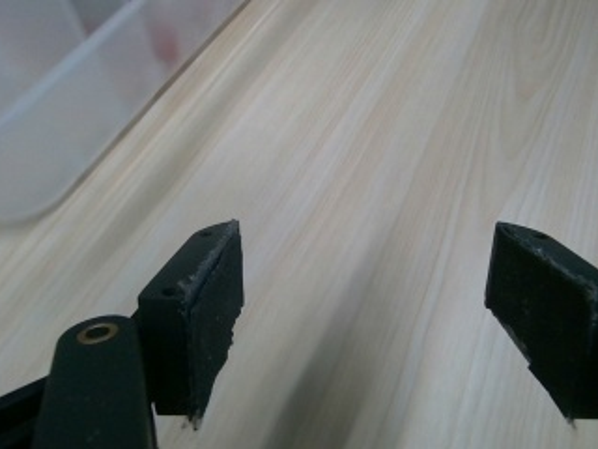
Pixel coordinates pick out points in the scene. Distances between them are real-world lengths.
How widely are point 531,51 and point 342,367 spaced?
209mm

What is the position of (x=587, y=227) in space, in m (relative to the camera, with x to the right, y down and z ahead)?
(0.131, 0.001, 0.173)

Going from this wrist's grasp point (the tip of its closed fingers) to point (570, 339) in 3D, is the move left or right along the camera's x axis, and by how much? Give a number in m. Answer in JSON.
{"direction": "right", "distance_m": 0.029}

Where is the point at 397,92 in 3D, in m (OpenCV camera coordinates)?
(0.050, -0.066, 0.201)

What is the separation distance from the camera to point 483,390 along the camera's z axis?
139mm

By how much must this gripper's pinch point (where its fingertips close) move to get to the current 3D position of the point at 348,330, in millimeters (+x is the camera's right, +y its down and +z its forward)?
(0, 31, 34)

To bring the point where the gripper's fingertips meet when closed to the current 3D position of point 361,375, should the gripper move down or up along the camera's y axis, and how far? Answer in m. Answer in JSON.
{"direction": "down", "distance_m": 0.045}

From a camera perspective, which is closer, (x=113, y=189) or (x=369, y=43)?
(x=113, y=189)

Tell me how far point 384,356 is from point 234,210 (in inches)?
3.16

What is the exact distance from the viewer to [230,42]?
0.682 feet

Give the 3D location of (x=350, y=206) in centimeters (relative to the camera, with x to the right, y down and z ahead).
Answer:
(2.2, -0.7, 17.0)

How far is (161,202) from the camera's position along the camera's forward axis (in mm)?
165

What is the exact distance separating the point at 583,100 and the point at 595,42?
0.180ft

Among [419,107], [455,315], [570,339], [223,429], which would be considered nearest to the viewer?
[570,339]

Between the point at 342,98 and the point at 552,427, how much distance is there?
161 millimetres

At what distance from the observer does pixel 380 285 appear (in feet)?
0.51

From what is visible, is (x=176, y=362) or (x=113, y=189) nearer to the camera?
(x=176, y=362)

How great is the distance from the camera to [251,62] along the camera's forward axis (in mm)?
203

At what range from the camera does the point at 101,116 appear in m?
0.15

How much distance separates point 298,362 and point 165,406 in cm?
7.5

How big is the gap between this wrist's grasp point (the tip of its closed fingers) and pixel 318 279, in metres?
0.04

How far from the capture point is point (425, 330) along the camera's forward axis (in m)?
0.15

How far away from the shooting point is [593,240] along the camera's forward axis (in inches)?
6.69

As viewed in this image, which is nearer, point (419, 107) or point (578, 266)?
point (578, 266)

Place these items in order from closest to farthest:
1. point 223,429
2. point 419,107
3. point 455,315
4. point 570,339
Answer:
point 570,339
point 223,429
point 455,315
point 419,107

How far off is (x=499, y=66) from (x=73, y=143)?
0.689ft

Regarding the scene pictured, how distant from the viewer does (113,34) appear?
0.440ft
